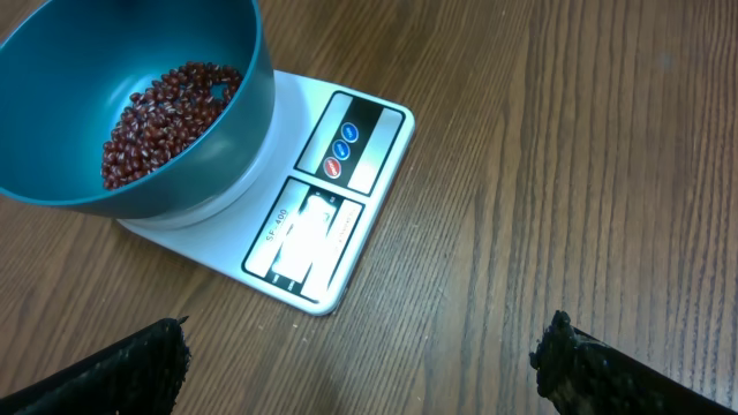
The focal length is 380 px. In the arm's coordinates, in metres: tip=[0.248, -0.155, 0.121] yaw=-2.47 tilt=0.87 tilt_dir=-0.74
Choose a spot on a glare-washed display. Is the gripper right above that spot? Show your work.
Glare-washed display: at (308, 235)
Going straight down, the gripper lands at: (409, 356)
Error right in the picture: about -0.059 m
Error up in the picture: about 0.070 m
Picture right, in the arm's axes = (cos(yaw), sin(yaw)) = (cos(-2.47), sin(-2.47)) = (-0.783, -0.622)
Picture up, in the arm's axes = (-sin(yaw), cos(yaw)) = (0.622, -0.783)
Move = error right * picture right + error up * picture up = -0.059 * (-0.783, -0.622) + 0.070 * (0.622, -0.783) = (0.090, -0.018) m
Target = tip + move = (0.248, -0.155) + (0.090, -0.018) = (0.338, -0.173) m
Length of the move = sqrt(0.090^2 + (-0.018)^2) = 0.092 m
Lined up (within 0.02 m)? 0.092 >= 0.02, so no
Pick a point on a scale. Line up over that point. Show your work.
Scale: at (368, 183)
Going straight down, the gripper lands at: (409, 356)
Error right in the picture: about -0.023 m
Error up in the picture: about 0.105 m
Picture right, in the arm's axes = (cos(yaw), sin(yaw)) = (cos(-2.47), sin(-2.47)) = (-0.783, -0.622)
Picture up, in the arm's axes = (-sin(yaw), cos(yaw)) = (0.622, -0.783)
Move = error right * picture right + error up * picture up = -0.023 * (-0.783, -0.622) + 0.105 * (0.622, -0.783) = (0.083, -0.068) m
Target = tip + move = (0.248, -0.155) + (0.083, -0.068) = (0.331, -0.223) m
Length of the move = sqrt(0.083^2 + (-0.068)^2) = 0.107 m
Lined up before the move (within 0.02 m)? 0.107 >= 0.02, so no
